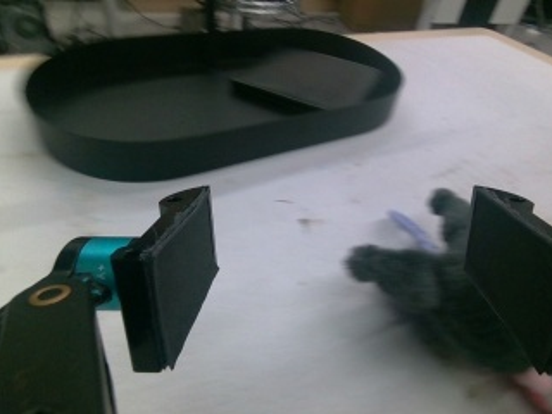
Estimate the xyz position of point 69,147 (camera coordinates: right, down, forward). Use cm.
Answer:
(-11.9, -3.5, 22.8)

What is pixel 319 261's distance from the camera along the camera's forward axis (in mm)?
204

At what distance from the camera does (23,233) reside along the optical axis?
203mm

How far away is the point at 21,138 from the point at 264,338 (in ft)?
0.701

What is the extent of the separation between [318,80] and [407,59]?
6.73 inches

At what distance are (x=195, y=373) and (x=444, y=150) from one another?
25.0 centimetres

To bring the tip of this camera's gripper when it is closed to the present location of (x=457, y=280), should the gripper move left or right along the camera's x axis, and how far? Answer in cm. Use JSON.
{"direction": "right", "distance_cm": 6.0}

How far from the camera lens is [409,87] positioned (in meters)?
0.383

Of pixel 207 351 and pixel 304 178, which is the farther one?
pixel 304 178

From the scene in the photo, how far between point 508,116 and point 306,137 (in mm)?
232

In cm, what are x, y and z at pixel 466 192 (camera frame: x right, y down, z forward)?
(13.8, -1.1, 26.1)

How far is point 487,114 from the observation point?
35.5 centimetres

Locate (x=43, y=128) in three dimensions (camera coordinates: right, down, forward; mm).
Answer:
(-136, -46, 231)

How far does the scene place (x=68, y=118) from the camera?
10.94 inches

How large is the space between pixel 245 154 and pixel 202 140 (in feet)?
0.112

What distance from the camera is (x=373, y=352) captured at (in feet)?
0.551

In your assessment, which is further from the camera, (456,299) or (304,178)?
(304,178)

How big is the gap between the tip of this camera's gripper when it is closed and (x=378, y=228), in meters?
0.122

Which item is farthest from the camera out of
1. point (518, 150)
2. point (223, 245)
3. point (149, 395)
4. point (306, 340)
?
point (518, 150)

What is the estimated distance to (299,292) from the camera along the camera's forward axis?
0.620ft

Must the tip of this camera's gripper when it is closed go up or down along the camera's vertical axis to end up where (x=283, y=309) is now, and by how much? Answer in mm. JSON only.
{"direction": "down", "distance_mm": 42}

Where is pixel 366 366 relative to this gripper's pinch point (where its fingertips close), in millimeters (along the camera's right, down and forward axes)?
(21, 63, 51)

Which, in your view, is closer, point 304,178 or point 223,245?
point 223,245

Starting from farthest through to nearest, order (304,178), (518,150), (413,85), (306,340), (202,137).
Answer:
(413,85) > (518,150) > (304,178) > (202,137) > (306,340)

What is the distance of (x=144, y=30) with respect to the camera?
206.1cm

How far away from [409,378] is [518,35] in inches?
142.68

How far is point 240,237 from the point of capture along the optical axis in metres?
0.213
